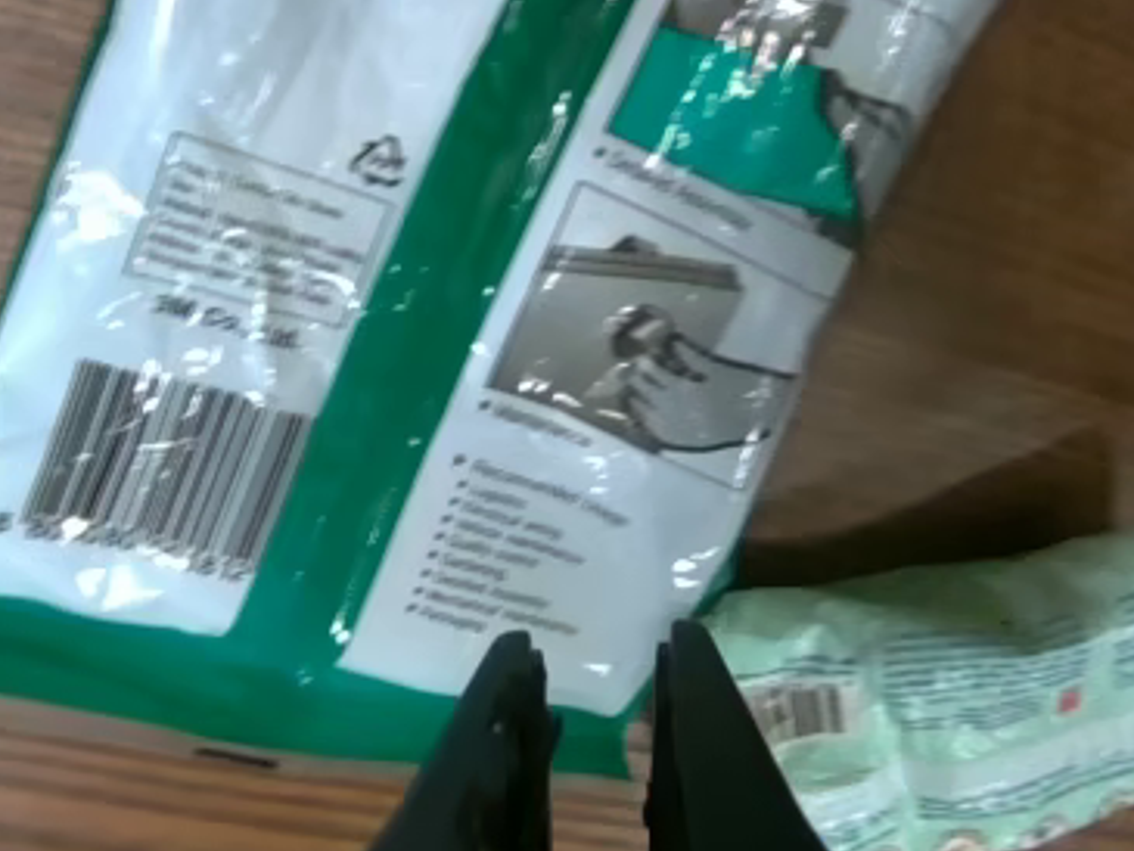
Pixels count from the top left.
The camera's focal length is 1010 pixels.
How wide is the barcode at (172, 455) where the fingers would close on it? Use centimetres. Round it. -> 4 cm
Which has more distance from the camera: the pale green pouch at (970, 694) or the packet at (551, 13)? -> The pale green pouch
Estimate depth: the barcode at (172, 455). Use centimetres. Round it. -> 16 cm
